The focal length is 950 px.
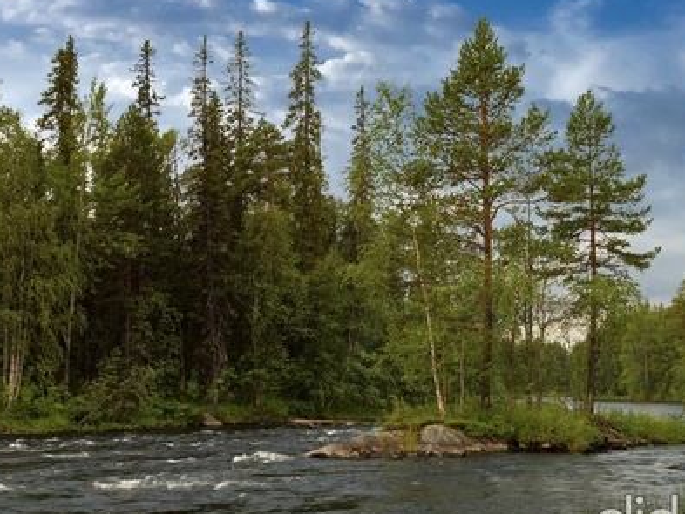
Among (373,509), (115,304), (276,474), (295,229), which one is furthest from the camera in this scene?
(295,229)

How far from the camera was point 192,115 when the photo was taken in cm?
5214

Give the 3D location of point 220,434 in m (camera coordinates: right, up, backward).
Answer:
(-4.85, -7.07, -37.59)

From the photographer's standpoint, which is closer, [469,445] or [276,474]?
[276,474]

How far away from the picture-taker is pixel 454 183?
3488cm

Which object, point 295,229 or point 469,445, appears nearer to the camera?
point 469,445

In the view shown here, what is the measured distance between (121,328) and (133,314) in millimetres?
1232

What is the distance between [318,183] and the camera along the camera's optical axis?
60.4 metres

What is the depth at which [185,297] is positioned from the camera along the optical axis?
167 ft

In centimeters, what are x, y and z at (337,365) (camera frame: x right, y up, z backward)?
(-30, -621, -5430)

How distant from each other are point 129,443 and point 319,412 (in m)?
21.1

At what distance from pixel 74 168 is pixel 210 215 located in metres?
7.63

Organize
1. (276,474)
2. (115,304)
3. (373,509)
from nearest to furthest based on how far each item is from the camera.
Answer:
1. (373,509)
2. (276,474)
3. (115,304)

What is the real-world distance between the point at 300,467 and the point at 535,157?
632 inches

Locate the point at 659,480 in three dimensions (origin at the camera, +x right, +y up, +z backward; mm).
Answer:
(7147, -5026, -21239)

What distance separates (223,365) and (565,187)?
70.7ft

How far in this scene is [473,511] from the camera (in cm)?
1669

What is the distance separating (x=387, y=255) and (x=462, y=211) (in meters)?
3.20

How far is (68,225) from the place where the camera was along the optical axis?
4404 cm

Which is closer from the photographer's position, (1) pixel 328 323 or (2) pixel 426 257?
(2) pixel 426 257

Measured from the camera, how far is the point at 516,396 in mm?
33744

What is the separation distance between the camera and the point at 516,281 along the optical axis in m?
32.9

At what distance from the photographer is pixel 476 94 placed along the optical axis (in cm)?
3506
